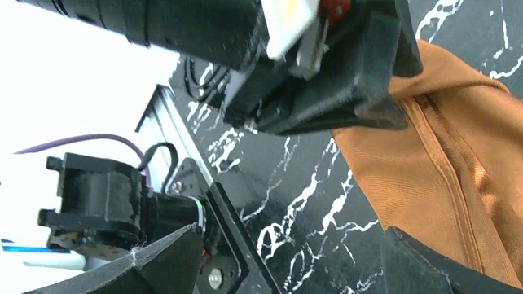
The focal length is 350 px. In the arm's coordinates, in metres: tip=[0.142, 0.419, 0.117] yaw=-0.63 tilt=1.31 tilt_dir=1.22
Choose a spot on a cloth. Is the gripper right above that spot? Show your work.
Cloth: at (506, 192)
Spot straight below the gripper: (409, 256)
Gap right in the image ≈ 0.063 m
Gap up in the image ≈ 0.025 m
Image right, in the arm's axes = (cos(yaw), sin(yaw)) = (cos(-0.63), sin(-0.63)) = (0.808, -0.589)
Image up, in the arm's axes = (-sin(yaw), cos(yaw)) = (0.589, 0.808)
Move = gap right × image right + gap up × image up = 0.063 × (0.808, -0.589) + 0.025 × (0.589, 0.808) = (0.066, -0.017) m
Target = tip + move = (0.142, 0.419) + (0.066, -0.017) = (0.208, 0.402) m
Distance to move = √(0.066² + (-0.017)²) = 0.068 m
Lined up (within 0.02 m)? 0.068 ≥ 0.02, so no
